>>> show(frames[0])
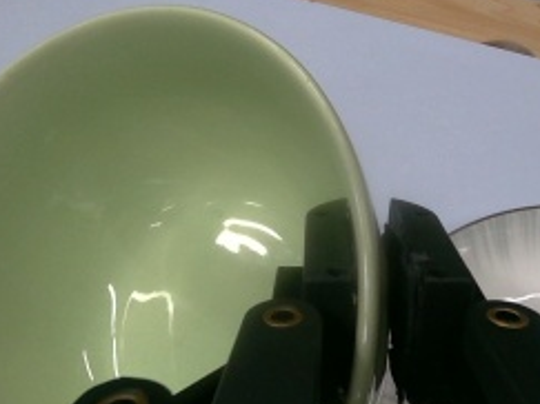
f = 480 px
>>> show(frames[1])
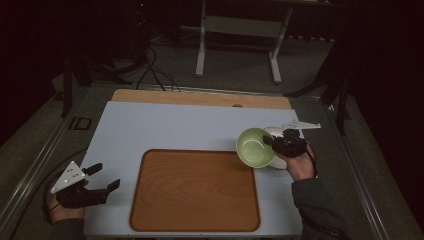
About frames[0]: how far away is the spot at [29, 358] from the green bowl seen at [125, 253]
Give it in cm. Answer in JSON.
{"result_cm": 4.6}

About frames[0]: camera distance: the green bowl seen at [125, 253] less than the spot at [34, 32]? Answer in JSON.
{"result": true}

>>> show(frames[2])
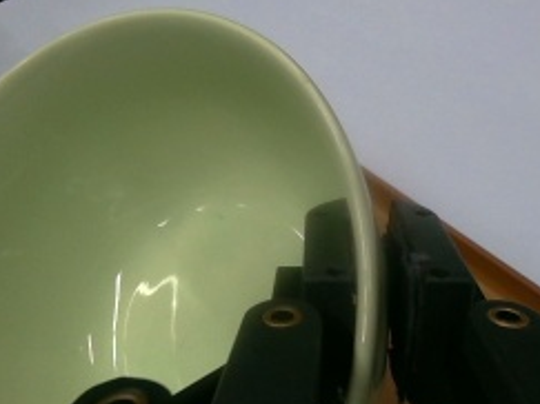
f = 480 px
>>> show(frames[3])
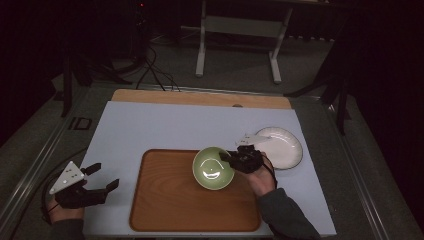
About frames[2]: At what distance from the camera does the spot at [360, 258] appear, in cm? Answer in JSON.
{"result_cm": 8.0}

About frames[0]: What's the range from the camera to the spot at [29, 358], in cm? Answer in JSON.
{"result_cm": 17.0}

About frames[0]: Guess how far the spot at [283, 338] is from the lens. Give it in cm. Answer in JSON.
{"result_cm": 6.6}

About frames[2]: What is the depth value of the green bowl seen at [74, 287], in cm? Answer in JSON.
{"result_cm": 17.6}

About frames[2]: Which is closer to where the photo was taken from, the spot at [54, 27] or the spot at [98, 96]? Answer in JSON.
{"result": "spot at [98, 96]"}

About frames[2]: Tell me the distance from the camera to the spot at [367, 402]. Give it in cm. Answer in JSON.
{"result_cm": 7.2}

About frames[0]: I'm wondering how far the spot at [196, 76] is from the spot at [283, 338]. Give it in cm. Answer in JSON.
{"result_cm": 10.8}

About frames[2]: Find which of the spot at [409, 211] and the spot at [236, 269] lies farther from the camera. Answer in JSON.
{"result": "spot at [236, 269]"}

